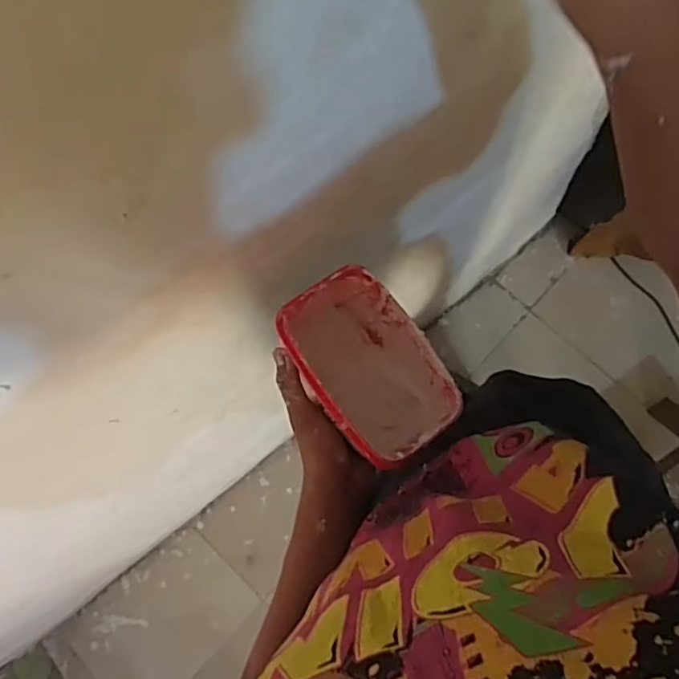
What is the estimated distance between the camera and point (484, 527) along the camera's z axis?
0.37 metres

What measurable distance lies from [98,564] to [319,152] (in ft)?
5.84

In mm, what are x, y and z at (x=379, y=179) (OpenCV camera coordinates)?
(41, -164, 654)

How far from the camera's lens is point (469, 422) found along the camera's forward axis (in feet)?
1.97

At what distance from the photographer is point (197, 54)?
12.24 inches

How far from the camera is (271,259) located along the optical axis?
1.989 ft

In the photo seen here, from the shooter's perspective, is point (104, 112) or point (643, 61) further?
point (104, 112)

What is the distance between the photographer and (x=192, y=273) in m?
0.51

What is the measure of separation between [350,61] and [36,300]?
0.25 m

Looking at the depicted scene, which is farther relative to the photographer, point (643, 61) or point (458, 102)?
point (458, 102)

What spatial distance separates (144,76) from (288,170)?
0.20 m

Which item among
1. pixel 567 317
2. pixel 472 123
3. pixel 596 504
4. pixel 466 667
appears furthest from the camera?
pixel 567 317

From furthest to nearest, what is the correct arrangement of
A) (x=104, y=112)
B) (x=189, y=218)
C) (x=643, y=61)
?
(x=189, y=218), (x=104, y=112), (x=643, y=61)

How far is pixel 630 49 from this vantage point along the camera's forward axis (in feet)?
0.64

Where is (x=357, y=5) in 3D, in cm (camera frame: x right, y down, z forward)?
(1.0, -19.3, 37.0)

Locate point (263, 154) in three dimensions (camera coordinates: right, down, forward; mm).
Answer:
(-52, -127, 440)

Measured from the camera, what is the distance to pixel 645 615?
25.6cm

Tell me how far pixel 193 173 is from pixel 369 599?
27.4 centimetres

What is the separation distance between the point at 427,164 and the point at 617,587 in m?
0.55

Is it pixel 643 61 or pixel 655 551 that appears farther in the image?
pixel 655 551

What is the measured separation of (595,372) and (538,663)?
1.66 m

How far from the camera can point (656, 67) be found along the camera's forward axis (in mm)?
202

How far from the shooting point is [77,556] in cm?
185.2
